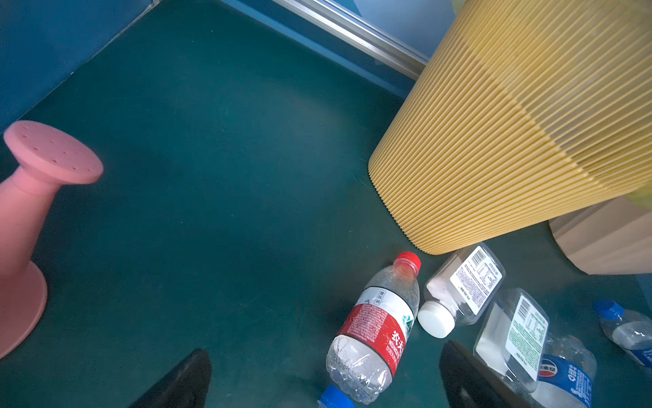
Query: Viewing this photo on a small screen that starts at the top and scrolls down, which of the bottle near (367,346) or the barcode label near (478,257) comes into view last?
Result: the bottle
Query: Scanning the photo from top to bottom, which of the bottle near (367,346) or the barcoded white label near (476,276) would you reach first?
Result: the barcoded white label
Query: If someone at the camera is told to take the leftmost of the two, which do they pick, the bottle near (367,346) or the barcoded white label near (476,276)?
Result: the bottle
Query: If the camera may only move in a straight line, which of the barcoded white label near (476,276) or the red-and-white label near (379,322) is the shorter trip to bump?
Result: the red-and-white label
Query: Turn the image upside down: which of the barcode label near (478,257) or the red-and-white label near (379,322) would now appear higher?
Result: the red-and-white label
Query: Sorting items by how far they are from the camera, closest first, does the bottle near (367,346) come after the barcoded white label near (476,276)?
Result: no
